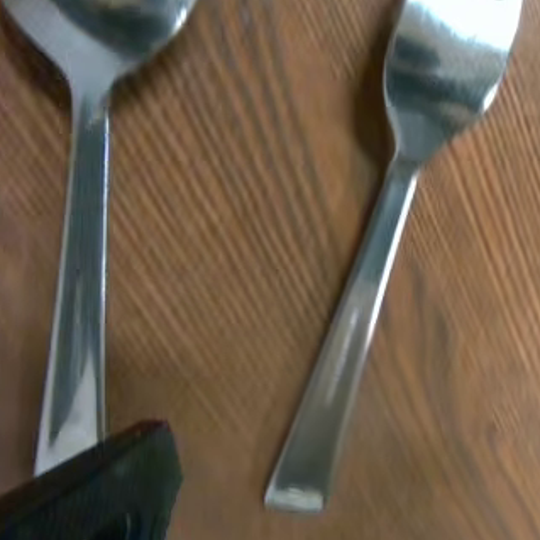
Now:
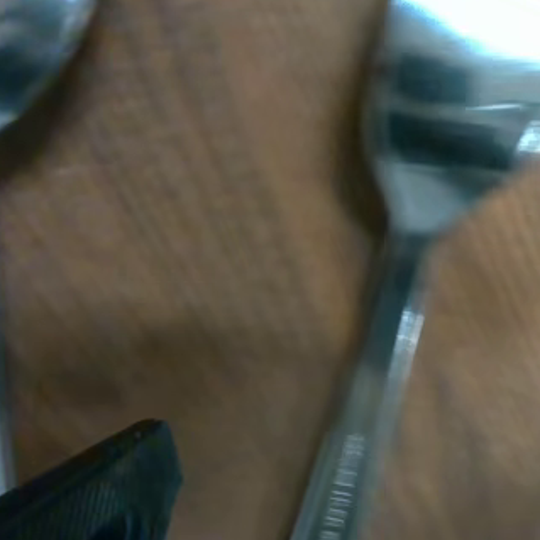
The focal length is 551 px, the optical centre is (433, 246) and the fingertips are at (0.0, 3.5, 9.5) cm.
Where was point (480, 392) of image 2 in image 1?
[448, 287]
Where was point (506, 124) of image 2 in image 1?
[472, 86]
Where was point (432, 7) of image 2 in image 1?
[426, 4]
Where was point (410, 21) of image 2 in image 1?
[412, 11]
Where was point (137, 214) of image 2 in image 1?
[211, 136]
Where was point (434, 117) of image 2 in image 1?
[425, 77]
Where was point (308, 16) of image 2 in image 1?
[342, 2]
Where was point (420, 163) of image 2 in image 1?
[414, 108]
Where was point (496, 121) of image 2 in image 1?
[466, 83]
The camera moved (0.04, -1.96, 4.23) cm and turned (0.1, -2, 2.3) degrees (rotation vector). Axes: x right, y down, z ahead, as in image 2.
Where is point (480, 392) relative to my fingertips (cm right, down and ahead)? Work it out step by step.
Same point in image 1: (448, 287)
Lens distortion: small
Corrected for the turn = (448, 287) rotated by (-0.1, 2, -2.3) degrees = (469, 287)
Disparity in y = 287 - 392 = -105 px
Pixels from centre = 287 - 246 = 41 px
Depth = (focal length · move down - pixels from centre · move ahead) / disparity = (551 · (-1.96) - 41 · 4.23) / (-105) = (-1079.96 - 173.43) / (-105) = -1253.39 / (-105) = 11.9 cm
Right of the camera = (x - centre x) · depth / focal length = (480 - 433) · 11.9 / 551 = 1.0 cm
Down from the camera = (y - centre y) · depth / focal length = (392 - 246) · 11.9 / 551 = 3.2 cm
Offset = (right, down, depth) - fingertips = (1.0, 3.2, 11.9) - (0.0, 3.5, 9.5) = (1.0, -0.3, 2.4) cm
If I closed now, would that point be between the fingertips? no
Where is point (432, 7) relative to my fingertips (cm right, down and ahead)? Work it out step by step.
Same point in image 1: (426, 4)
Lens distortion: small
Corrected for the turn = (426, 4) rotated by (-0.1, 2, -2.3) degrees = (436, 5)
Disparity in x = 436 - 432 = 4 px, too small to triangulate
Depth ≈ 8.5 cm
Right of the camera = (x - centre x) · depth / focal length = (432 - 433) · 8.5 / 551 = 0.0 cm
Down from the camera = (y - centre y) · depth / focal length = (7 - 246) · 8.5 / 551 = -3.7 cm
Offset = (right, down, depth) - fingertips = (0.0, -3.7, 8.5) - (0.0, 3.5, 9.5) = (0.0, -7.2, -1.0) cm
If I closed now, would that point be between the fingertips? no
